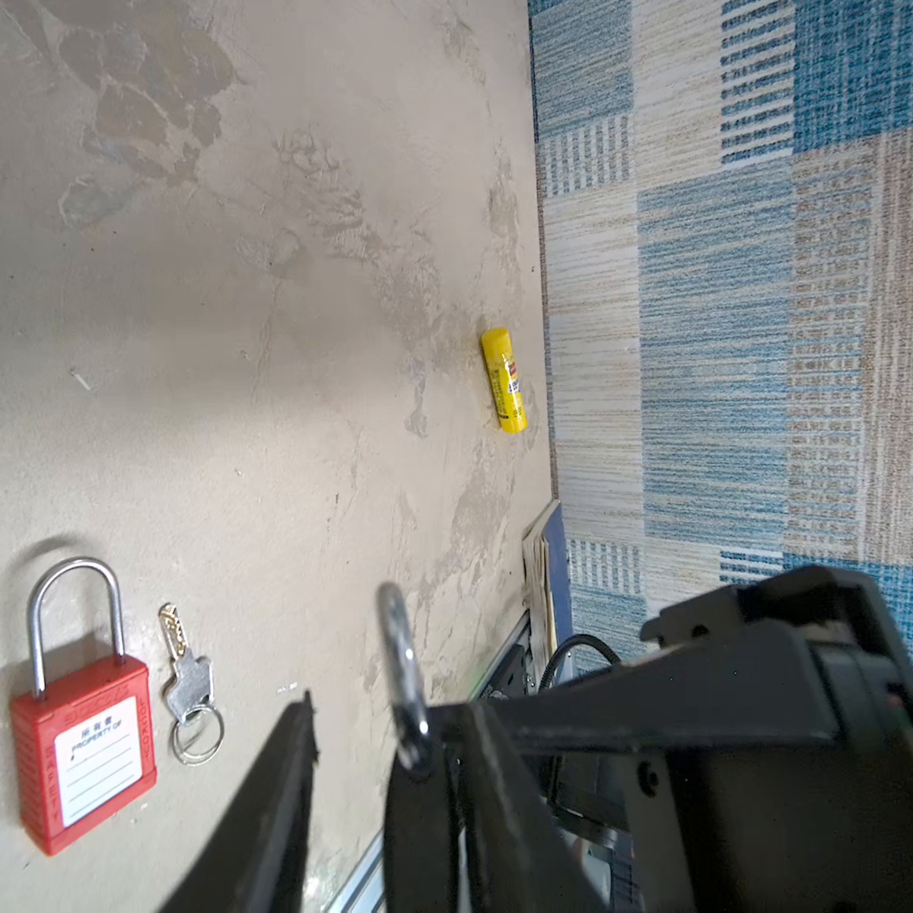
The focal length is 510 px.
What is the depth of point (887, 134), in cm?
47.5
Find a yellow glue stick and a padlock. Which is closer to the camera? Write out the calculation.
Yellow glue stick: at (497, 340), depth: about 46.8 cm
Padlock: at (81, 720), depth: about 17.3 cm
Comparison: 17.3 < 46.8
Answer: padlock
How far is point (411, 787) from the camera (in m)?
0.09
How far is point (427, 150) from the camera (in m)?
0.40
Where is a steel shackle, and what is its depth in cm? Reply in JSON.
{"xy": [61, 568], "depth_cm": 17.5}
